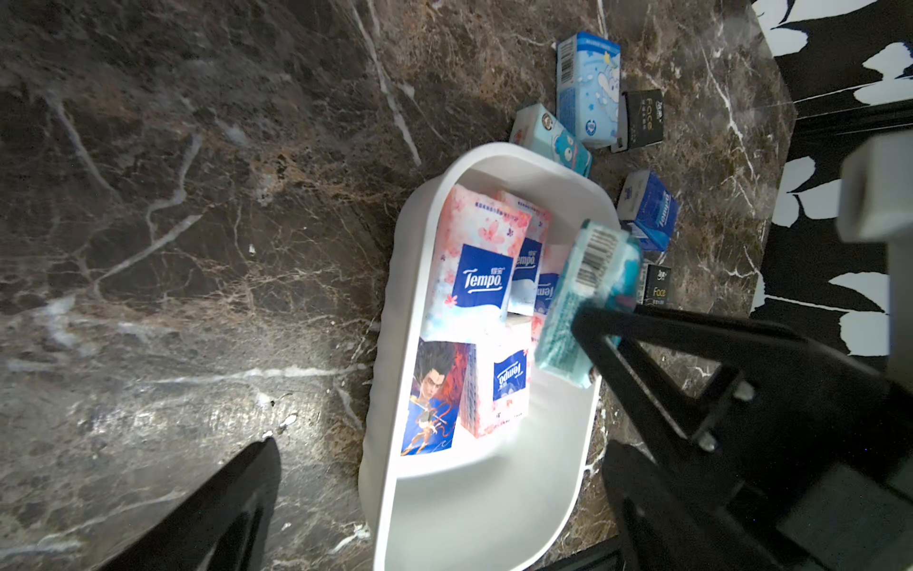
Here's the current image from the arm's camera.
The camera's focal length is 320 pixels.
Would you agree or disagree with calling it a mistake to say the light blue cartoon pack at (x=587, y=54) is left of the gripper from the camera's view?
agree
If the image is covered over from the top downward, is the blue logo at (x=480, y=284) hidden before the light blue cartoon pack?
no
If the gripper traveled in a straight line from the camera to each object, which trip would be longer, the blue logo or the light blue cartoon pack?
the light blue cartoon pack
